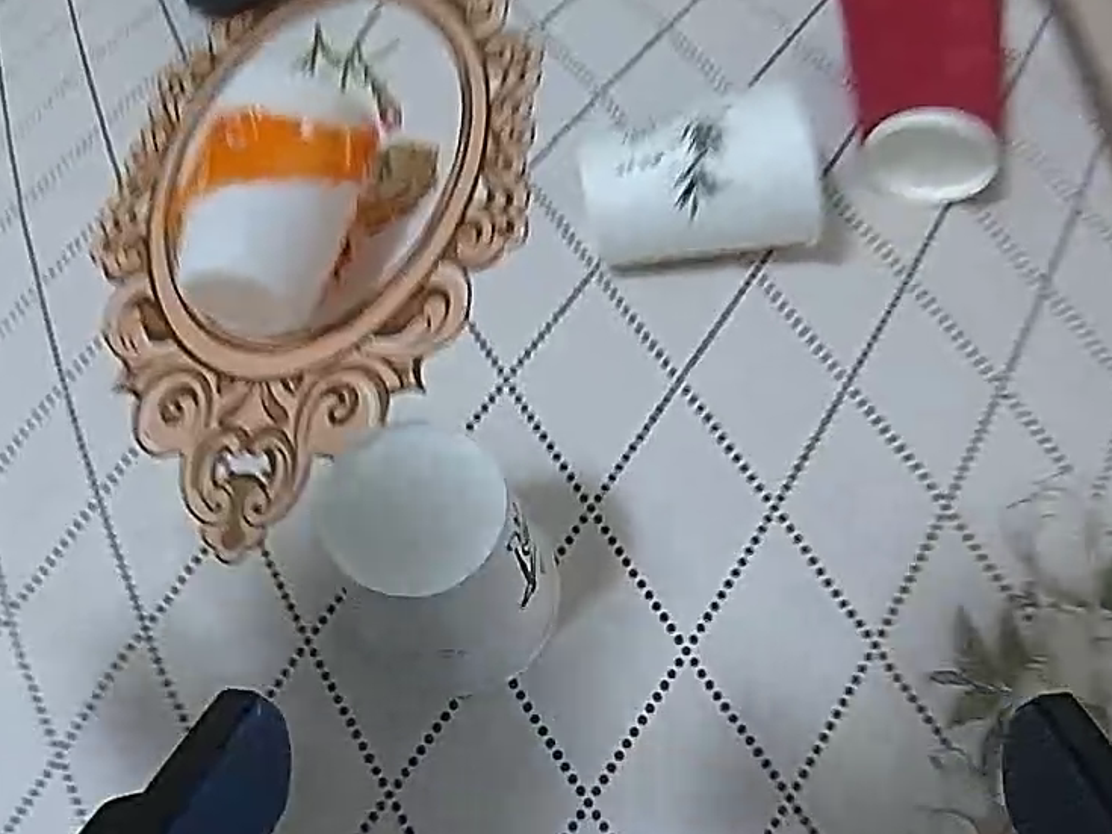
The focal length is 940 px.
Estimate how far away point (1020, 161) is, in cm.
43.1
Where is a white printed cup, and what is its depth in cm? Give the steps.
Position in the image: (702, 177)
Edges: (582, 210), (820, 158)
Apparent span = √((820 - 582)² + (210 - 158)²) = 244 px
True span ≈ 8.9 cm
Distance from the camera = focal length · true span / apparent span = 940 · 8.9 / 244 = 34.3 cm
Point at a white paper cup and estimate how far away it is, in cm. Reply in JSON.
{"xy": [430, 556], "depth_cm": 23.0}
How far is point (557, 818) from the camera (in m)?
0.291
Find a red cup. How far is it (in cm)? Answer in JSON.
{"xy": [922, 64], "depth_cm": 36.4}
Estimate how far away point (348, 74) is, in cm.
43.7
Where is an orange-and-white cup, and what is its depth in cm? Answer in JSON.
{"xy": [270, 200], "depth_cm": 32.2}
